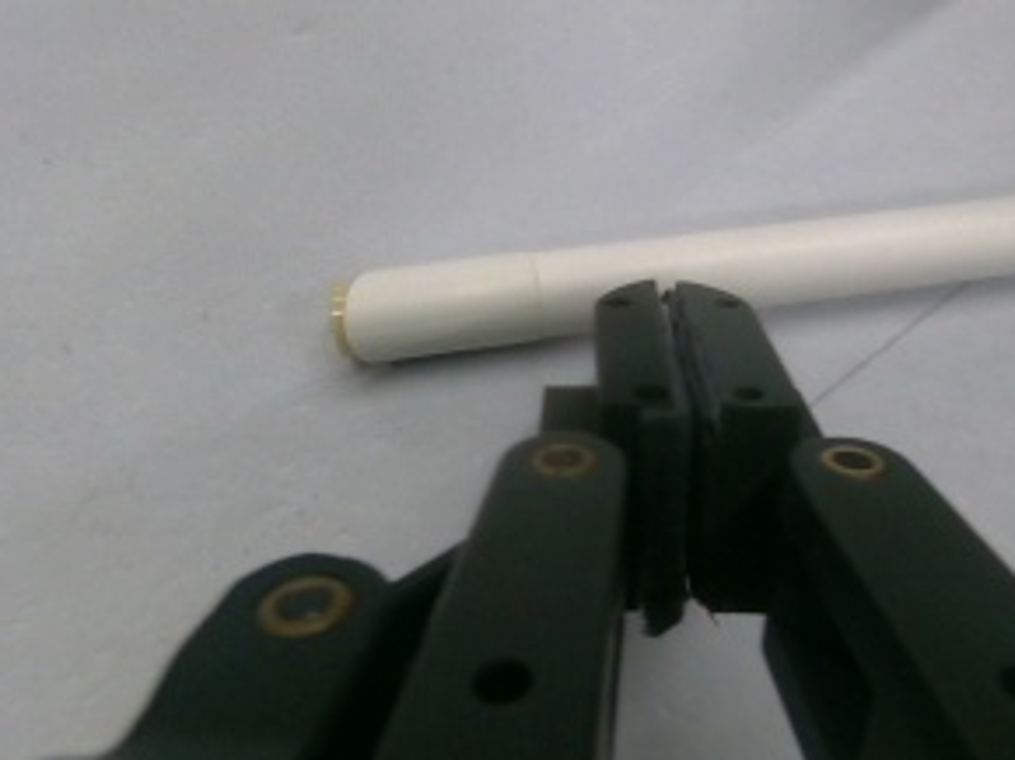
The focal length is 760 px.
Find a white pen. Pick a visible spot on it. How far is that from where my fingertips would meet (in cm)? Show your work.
Where the fingertips would meet: at (646, 387), depth ≈ 10.8 cm
White pen: at (782, 264), depth ≈ 11.7 cm
Ahead = object depth - fingertip depth = 11.7 - 10.8 = 0.9 cm
Right of the fingertips ≈ 2.1 cm
Down from the fingertips ≈ -2.0 cm
Total distance = √(ahead² + right² + down²) = √(0.9² + 2.1² + (-2.0)²) = 3.0 cm
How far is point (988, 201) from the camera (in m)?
0.125
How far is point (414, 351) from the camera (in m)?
0.110
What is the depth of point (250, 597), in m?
0.062
